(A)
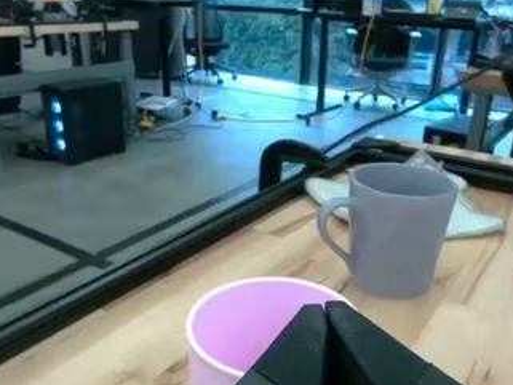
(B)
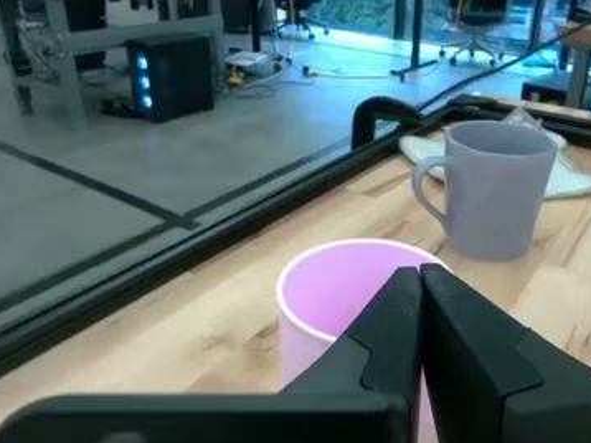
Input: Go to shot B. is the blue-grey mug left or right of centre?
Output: right
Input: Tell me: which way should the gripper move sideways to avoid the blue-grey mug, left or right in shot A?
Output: left
